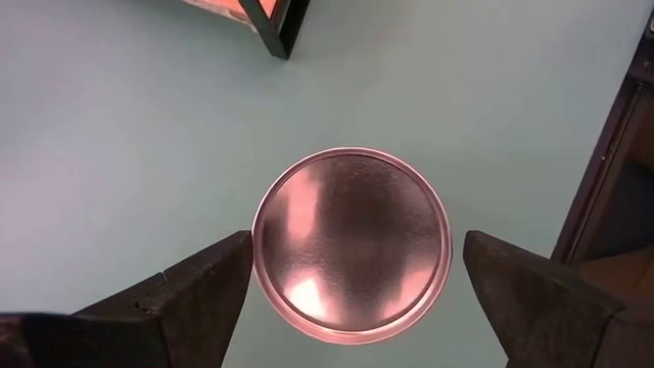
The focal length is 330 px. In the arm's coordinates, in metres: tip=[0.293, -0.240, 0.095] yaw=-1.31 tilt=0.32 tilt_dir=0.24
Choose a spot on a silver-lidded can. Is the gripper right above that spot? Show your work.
Silver-lidded can: pixel (352, 239)
Spot straight below the gripper: (360, 244)
Error right in the picture ≈ -0.003 m
Error up in the picture ≈ 0.003 m
Picture right, in the arm's axes = (cos(yaw), sin(yaw)) = (cos(-1.31), sin(-1.31)) = (0.258, -0.966)
Picture up, in the arm's axes = (-sin(yaw), cos(yaw)) = (0.966, 0.258)
Move = error right × picture right + error up × picture up = -0.003 × (0.258, -0.966) + 0.003 × (0.966, 0.258) = (0.002, 0.004) m
Target = tip + move = (0.293, -0.240) + (0.002, 0.004) = (0.295, -0.236) m
Distance to move = √(0.002² + 0.004²) = 0.004 m
Lined up (within 0.02 m)? 0.004 < 0.02, so yes
